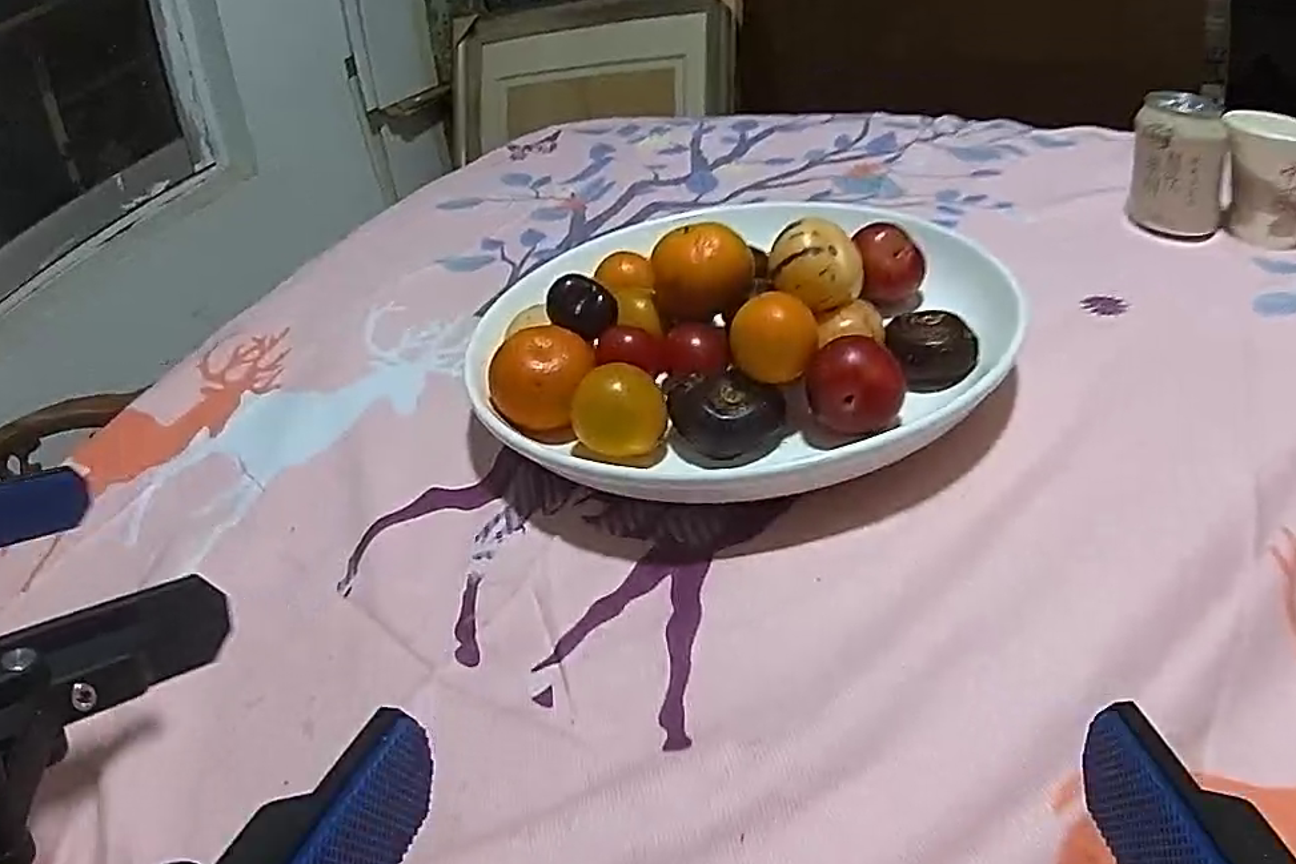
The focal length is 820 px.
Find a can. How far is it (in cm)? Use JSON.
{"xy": [1180, 139], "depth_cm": 44.0}
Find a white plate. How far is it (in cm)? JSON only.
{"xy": [966, 282], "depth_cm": 39.0}
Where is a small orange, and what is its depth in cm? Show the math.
Location: (773, 330)
Opposite edges: (758, 379), (786, 294)
Apparent size = √((786 − 758)² + (379 − 294)²) = 89 px
True size ≈ 3.5 cm
Depth = focal length × true size / apparent size = 820 × 3.5 / 89 = 32.2 cm
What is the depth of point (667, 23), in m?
1.349
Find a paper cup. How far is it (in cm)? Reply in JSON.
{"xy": [1270, 151], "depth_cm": 42.4}
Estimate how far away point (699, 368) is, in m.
0.349
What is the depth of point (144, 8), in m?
0.966
